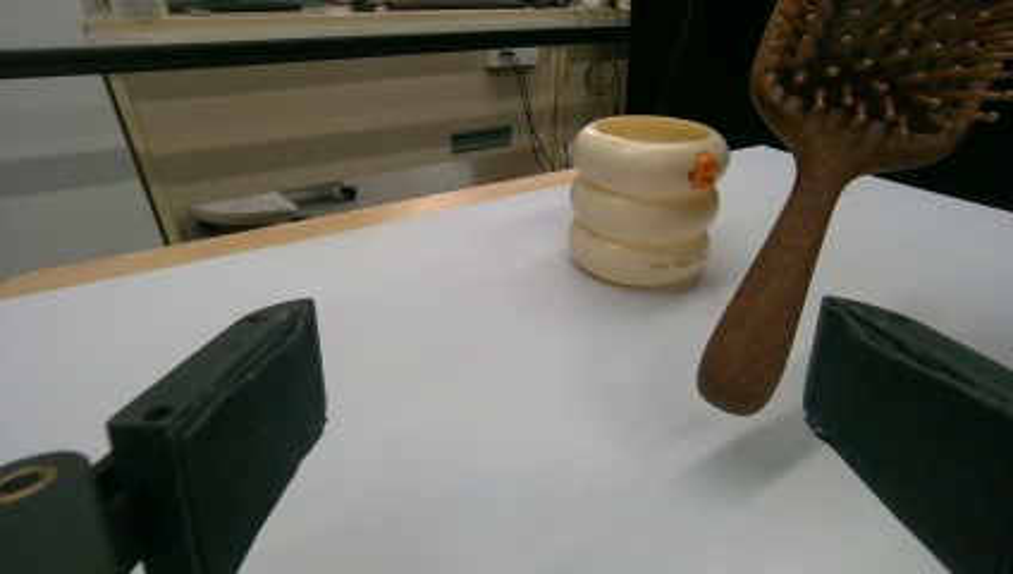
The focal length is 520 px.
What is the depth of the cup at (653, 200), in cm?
33.5
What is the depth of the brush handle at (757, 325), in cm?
20.0
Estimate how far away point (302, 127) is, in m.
1.347
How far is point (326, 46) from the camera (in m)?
1.008
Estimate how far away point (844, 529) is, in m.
0.196
